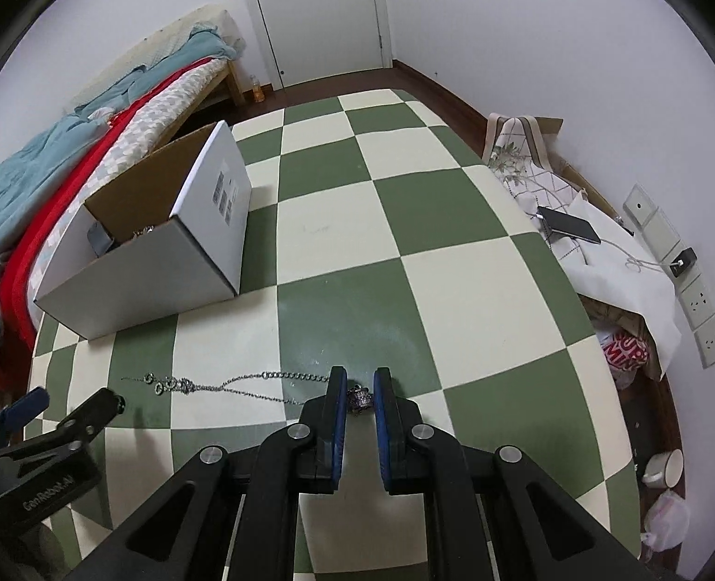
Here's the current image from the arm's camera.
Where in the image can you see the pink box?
Can't see any pink box.
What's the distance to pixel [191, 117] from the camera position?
182.8 centimetres.
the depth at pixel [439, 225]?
18.0 centimetres.
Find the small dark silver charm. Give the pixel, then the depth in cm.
[360, 398], 12.6 centimetres
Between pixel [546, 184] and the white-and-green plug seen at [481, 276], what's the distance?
White-and-green plug not found.
